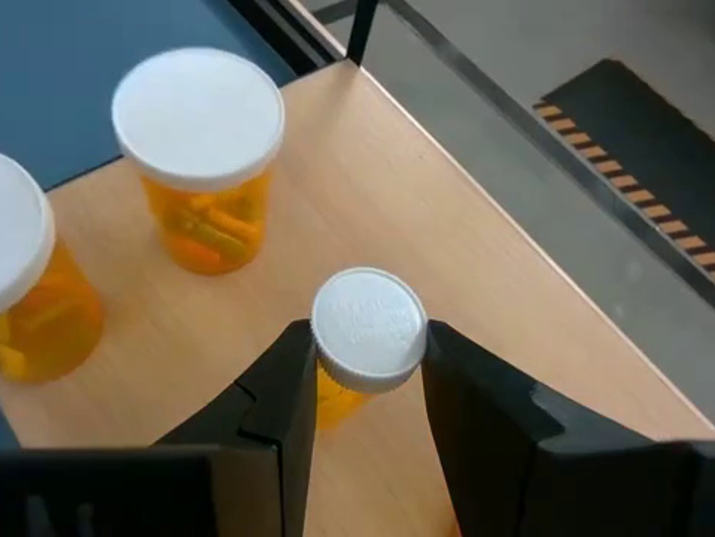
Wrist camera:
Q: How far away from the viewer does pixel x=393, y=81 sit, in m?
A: ~1.530 m.
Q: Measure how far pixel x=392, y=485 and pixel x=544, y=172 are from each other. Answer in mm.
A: ~1479 mm.
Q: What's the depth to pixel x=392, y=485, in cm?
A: ~16.1 cm.
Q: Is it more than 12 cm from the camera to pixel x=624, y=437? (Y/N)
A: N.
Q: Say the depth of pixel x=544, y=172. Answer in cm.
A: ~148.6 cm.
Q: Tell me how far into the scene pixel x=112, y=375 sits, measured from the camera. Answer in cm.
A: ~15.6 cm.
